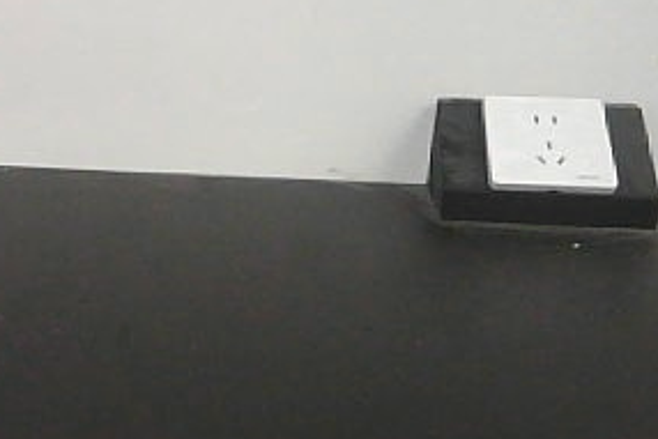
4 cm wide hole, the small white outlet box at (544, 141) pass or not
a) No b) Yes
a
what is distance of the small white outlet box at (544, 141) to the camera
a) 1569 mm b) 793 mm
b
